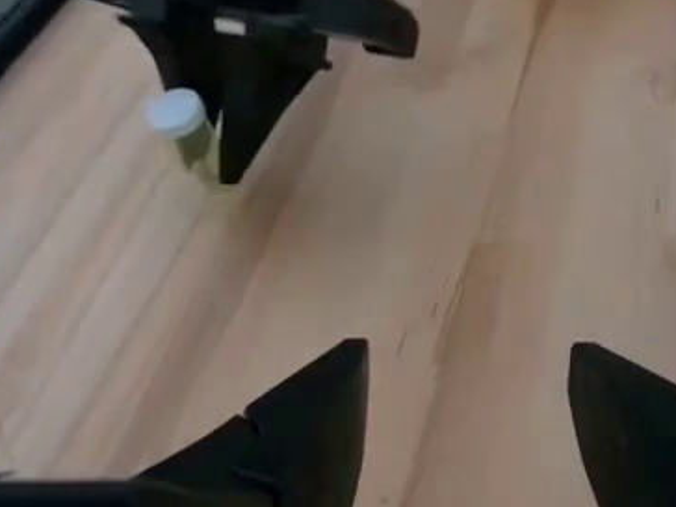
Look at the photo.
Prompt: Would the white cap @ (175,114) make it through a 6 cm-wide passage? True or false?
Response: True.

